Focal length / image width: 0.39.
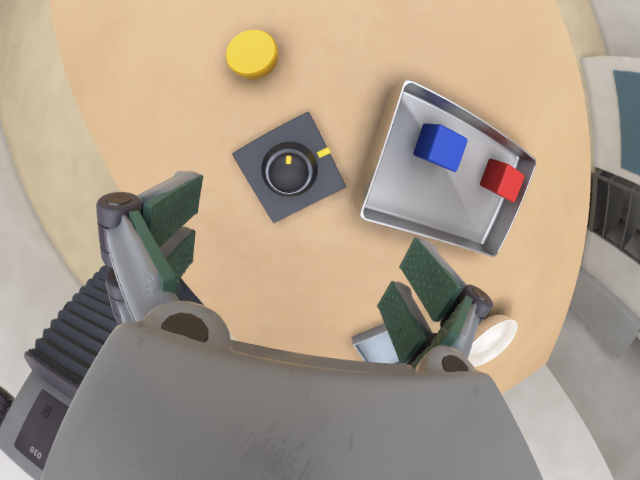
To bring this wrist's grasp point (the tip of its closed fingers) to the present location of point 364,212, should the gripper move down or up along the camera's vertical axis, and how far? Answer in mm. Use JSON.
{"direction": "up", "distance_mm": 41}

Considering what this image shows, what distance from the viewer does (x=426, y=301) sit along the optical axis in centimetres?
10.5

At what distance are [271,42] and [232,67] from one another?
5.2 cm

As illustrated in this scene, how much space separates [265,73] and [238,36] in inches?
2.30

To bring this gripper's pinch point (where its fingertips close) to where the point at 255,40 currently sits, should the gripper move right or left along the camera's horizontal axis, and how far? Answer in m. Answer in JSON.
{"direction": "left", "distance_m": 0.062}

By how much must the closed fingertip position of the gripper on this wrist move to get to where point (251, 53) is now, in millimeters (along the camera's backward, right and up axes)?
(-89, -67, 213)

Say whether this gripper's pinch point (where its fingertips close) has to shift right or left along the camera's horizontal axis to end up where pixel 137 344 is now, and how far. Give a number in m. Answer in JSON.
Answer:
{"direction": "left", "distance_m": 0.016}

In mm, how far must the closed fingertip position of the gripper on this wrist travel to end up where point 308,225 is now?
221

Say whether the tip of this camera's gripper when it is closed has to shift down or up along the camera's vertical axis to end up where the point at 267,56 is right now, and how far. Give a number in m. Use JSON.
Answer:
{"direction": "up", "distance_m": 0.209}

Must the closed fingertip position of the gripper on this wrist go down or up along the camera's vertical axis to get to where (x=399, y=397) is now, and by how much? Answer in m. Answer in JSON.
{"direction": "down", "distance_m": 0.021}

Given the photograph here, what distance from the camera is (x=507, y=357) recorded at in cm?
59.9

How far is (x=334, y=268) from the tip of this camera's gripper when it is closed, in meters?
0.259

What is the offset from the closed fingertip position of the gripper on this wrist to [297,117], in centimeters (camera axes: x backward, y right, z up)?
(-14.7, -1.7, 15.3)

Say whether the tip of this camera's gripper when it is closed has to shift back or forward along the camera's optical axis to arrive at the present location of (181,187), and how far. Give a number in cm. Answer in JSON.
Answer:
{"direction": "back", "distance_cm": 4.2}

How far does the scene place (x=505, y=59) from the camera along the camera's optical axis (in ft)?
0.792

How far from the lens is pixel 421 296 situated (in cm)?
11.1

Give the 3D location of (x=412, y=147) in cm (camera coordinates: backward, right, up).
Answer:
(-30.3, 12.4, 12.4)

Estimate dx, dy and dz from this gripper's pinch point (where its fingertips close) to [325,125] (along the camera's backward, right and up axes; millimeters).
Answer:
(-161, 17, 148)

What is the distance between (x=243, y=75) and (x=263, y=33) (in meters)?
0.056

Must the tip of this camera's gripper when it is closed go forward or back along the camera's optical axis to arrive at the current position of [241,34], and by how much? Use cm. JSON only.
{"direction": "forward", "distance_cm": 7.6}
